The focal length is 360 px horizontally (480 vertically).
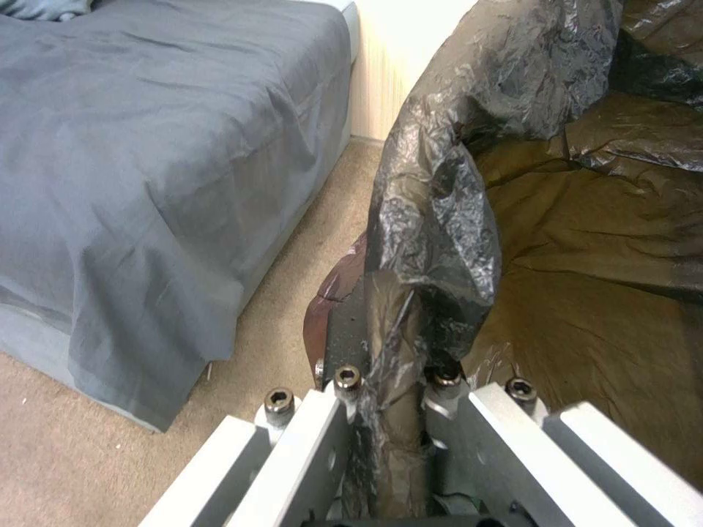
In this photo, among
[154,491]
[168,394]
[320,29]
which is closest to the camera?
[168,394]

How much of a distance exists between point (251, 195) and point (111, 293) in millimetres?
217

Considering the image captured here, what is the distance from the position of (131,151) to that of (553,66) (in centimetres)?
41.7

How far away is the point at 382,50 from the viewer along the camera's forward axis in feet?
2.900

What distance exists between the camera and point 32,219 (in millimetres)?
326

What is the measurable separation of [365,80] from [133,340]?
0.771 meters

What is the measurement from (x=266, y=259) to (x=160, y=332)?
239 mm

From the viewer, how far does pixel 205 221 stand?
420 mm

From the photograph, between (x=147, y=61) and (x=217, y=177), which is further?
(x=147, y=61)

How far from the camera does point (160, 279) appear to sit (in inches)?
14.10

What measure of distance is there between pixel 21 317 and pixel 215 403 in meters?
0.245

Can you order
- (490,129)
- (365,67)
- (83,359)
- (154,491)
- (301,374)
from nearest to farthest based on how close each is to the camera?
(490,129) → (83,359) → (154,491) → (301,374) → (365,67)

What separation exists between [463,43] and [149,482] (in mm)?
535

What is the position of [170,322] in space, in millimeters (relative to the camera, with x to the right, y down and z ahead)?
(-187, 41, 374)

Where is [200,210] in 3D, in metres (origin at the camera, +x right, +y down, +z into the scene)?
(-0.171, -0.051, 0.411)

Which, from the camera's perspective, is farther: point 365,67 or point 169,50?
point 365,67

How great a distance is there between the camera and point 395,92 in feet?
3.064

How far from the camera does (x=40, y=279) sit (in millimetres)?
328

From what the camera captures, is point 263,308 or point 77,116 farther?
point 263,308

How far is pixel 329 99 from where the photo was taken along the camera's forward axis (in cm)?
70.2

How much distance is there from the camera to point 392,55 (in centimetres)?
88.5

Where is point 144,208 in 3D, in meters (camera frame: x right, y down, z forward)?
(-0.202, -0.046, 0.352)

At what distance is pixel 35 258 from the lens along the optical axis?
323 mm
